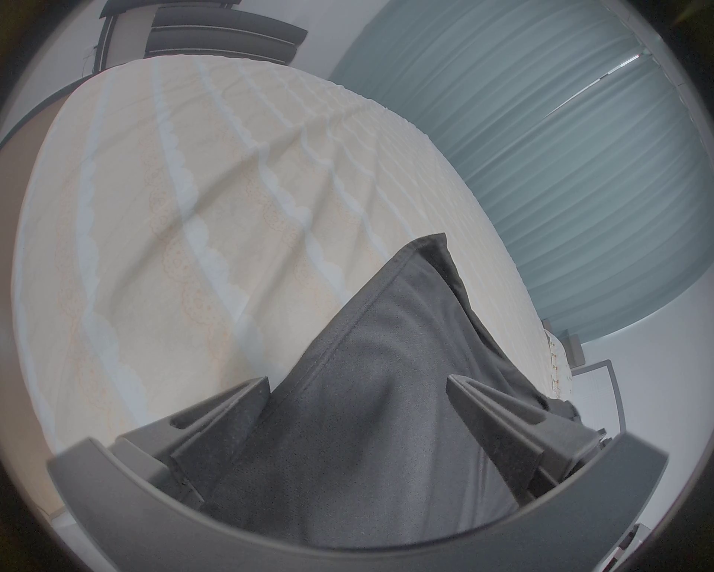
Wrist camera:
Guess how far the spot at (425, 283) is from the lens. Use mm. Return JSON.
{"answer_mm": 213}
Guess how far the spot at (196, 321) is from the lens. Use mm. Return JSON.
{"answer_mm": 84}
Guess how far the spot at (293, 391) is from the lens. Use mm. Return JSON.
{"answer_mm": 98}
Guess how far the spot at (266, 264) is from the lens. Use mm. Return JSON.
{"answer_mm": 118}
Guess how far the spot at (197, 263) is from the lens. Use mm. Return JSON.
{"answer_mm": 93}
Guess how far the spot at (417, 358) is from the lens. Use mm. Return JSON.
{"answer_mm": 162}
